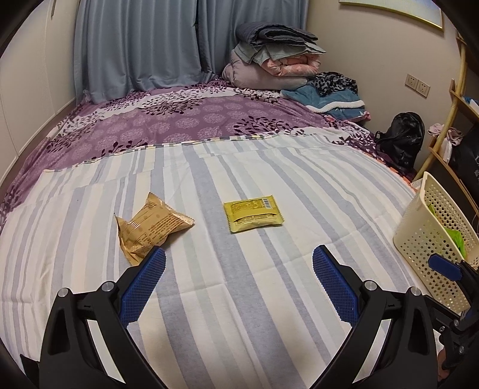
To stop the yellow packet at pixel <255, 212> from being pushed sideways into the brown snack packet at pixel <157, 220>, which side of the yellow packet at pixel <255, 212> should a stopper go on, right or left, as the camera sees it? left
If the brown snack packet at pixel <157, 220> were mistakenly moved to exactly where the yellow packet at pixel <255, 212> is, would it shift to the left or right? right
